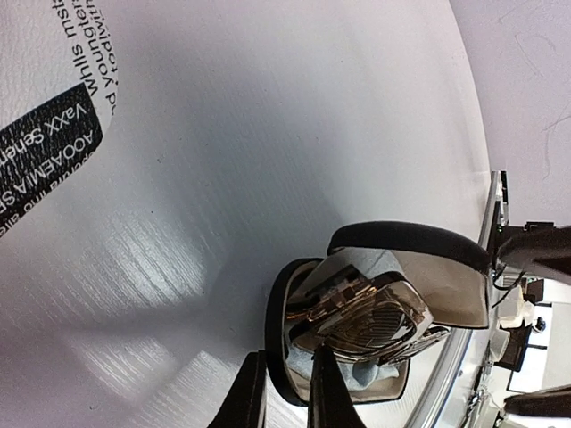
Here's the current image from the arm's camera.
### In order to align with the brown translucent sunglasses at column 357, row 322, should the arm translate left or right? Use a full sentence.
To bring the tool in line with the brown translucent sunglasses at column 357, row 322, nudge it right.

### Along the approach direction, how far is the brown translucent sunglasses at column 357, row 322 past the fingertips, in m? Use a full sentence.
The gripper's remaining advance to be level with the brown translucent sunglasses at column 357, row 322 is 0.016 m.

